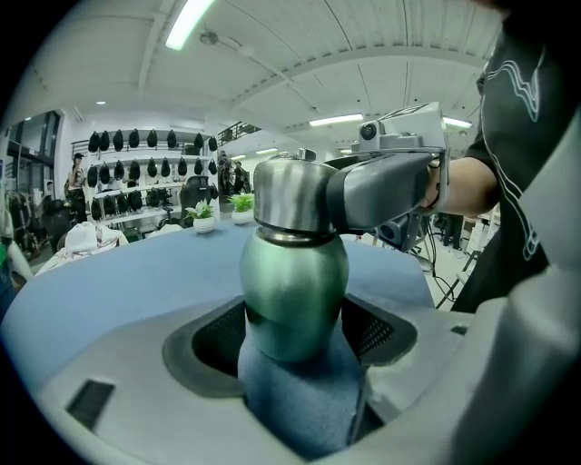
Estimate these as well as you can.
Pick the farther one: the surface at <318, 262> or the surface at <323, 151>.
the surface at <323, 151>
What is the distance between the camera and the surface at <270, 251>?
~7.0 centimeters
Estimate the distance between the camera and the surface at <213, 150>.
~192.3 centimeters
What's the z-distance of the surface at <302, 286> from the camera?
~6.6 centimeters
